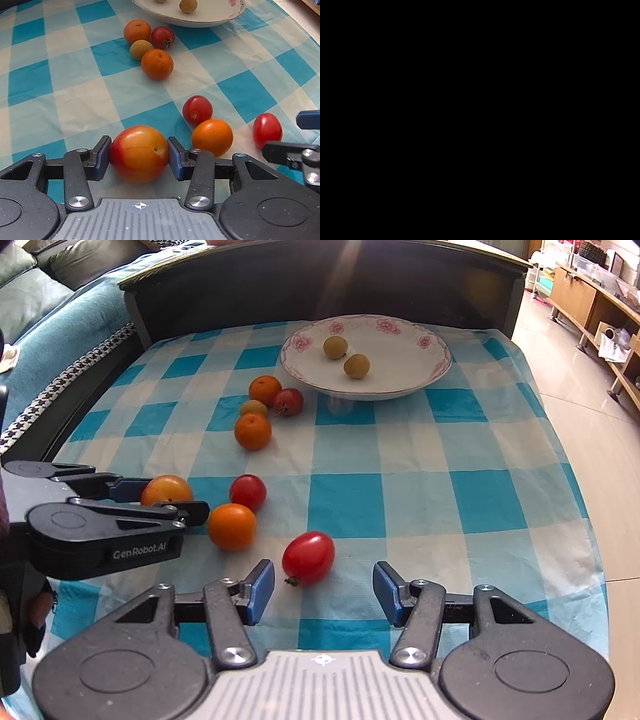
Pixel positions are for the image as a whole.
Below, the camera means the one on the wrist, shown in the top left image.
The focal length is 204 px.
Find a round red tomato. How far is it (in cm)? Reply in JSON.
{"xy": [197, 110], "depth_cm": 16.5}
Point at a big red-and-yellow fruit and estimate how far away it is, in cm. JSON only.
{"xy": [139, 157], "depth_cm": 11.9}
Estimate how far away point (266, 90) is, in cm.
19.8
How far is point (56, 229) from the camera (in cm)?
4.8
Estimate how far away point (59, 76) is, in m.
0.21
